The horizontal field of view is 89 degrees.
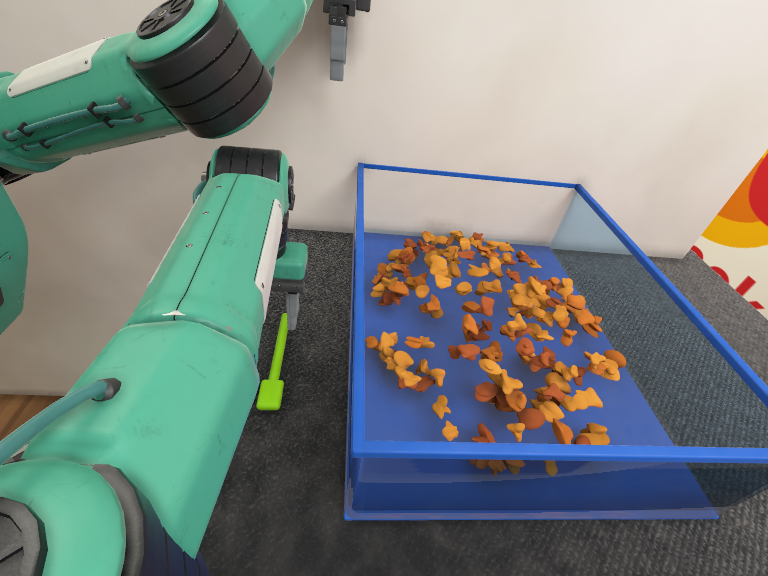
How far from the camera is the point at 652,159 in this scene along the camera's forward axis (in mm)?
876

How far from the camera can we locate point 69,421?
0.507ft

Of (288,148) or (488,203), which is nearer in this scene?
(288,148)

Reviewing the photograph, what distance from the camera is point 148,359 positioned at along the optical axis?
17.9 cm

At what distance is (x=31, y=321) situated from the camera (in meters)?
1.125

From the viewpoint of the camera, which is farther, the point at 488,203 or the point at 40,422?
the point at 488,203

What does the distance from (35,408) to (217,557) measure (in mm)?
1336

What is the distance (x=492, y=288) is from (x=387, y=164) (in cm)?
37.1

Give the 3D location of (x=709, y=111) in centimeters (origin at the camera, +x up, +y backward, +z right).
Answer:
(36.9, -81.1, 68.1)

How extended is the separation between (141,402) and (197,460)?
0.112 feet

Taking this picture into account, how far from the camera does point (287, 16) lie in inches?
15.37

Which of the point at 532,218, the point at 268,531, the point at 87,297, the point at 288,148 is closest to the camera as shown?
the point at 268,531

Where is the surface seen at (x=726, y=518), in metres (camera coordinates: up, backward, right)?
(-0.323, -0.543, 0.480)

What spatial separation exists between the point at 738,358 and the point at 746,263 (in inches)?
44.30

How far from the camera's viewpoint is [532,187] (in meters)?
0.909

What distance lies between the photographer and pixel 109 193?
0.875m

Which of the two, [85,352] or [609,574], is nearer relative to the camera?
[609,574]

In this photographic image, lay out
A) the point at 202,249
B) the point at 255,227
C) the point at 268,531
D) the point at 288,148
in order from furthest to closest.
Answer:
the point at 288,148
the point at 268,531
the point at 255,227
the point at 202,249

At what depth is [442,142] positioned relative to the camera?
0.830 m

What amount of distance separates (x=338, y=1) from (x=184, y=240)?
18.69 inches

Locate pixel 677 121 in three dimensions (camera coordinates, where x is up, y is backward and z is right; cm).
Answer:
(35.3, -82.2, 62.2)

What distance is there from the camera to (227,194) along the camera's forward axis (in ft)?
1.038

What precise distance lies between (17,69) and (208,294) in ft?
2.790
